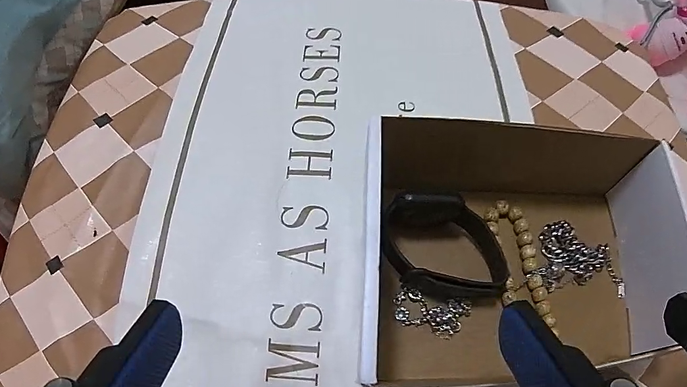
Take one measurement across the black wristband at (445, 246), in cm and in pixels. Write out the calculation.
Actual size ≈ 5.7 cm
Endpoints: (445, 193), (445, 298)
Size in the image = 298 - 193 = 105 px
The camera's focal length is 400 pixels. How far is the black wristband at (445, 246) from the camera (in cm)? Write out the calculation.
Distance from the camera = focal length × actual size / size in the image = 400 × 5.7 / 105 = 21.7 cm
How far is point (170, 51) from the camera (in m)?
0.31
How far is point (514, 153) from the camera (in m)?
0.20
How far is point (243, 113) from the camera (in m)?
0.28
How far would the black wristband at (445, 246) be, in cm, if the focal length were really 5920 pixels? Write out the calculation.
Distance from the camera = focal length × actual size / size in the image = 5920 × 5.7 / 105 = 321.4 cm
